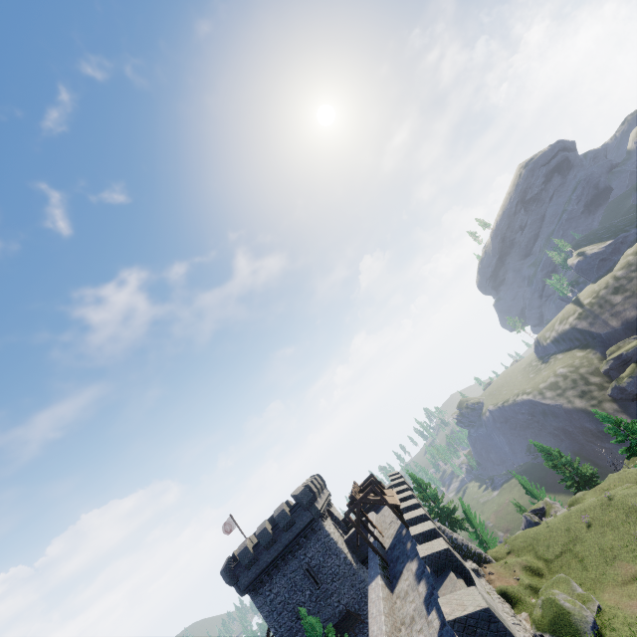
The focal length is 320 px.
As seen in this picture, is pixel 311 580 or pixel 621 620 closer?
pixel 621 620

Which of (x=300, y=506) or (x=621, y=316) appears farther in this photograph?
(x=621, y=316)

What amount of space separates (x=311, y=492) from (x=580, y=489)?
1412 inches

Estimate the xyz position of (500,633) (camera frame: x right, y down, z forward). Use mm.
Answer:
(5275, 9149, 9250)

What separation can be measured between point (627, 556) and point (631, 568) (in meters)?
1.16

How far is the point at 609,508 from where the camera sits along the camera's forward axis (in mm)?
29078

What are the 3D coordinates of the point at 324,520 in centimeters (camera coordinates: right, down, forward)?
(70, 2177, 3441)

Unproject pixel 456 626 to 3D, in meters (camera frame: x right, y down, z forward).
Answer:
(4.08, 9.13, 9.44)

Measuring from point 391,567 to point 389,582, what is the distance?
2.05 meters

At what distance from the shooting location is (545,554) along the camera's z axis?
1198 inches

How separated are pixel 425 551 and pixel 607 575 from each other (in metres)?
21.5

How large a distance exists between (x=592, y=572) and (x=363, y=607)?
64.0 feet

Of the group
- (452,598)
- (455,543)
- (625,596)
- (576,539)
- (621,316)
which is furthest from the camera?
(621,316)

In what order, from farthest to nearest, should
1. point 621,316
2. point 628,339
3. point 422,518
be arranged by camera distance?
point 621,316 → point 628,339 → point 422,518

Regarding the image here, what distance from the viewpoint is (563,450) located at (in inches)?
3132

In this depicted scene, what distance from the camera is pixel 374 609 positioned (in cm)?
1625

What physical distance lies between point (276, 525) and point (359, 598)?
403 inches

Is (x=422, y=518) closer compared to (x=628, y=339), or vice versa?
(x=422, y=518)

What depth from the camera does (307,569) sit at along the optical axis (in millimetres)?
31672

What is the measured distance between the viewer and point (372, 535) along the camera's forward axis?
25.3m

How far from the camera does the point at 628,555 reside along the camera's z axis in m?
24.2

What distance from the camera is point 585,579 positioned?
25266 mm

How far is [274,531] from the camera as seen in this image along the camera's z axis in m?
32.7
